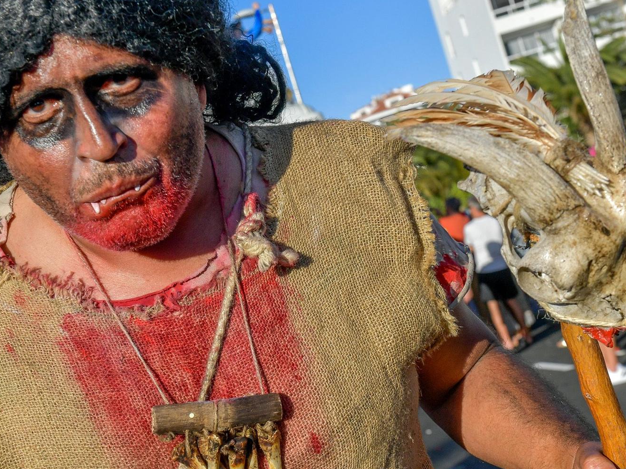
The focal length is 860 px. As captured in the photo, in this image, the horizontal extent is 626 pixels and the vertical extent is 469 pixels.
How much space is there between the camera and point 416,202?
204 cm

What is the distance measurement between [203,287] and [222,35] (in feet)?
1.97

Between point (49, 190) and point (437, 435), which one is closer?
point (49, 190)

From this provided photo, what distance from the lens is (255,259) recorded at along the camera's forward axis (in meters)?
1.88

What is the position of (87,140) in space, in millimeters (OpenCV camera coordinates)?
(-435, -181, 1632)

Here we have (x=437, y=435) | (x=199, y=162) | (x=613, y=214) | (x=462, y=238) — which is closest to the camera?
(x=613, y=214)

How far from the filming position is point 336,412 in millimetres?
1781

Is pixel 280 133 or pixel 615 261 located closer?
pixel 615 261

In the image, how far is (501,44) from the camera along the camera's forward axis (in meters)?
47.3

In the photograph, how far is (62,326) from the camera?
1801 mm

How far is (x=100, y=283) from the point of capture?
1871 millimetres

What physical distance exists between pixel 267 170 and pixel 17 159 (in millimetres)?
580

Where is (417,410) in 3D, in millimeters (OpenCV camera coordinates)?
(239, 403, 1976)

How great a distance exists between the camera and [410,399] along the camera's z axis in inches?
76.1

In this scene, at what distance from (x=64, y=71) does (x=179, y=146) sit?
269 millimetres

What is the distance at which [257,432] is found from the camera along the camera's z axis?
173cm

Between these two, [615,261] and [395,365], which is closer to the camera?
[615,261]

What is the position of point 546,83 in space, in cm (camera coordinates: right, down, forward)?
(720, -466, 2686)

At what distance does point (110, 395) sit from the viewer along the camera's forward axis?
174cm

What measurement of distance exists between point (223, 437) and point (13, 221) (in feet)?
2.43

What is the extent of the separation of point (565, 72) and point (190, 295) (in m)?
27.5

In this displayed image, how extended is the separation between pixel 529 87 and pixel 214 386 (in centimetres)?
87

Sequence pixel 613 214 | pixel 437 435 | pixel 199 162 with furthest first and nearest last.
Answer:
pixel 437 435
pixel 199 162
pixel 613 214
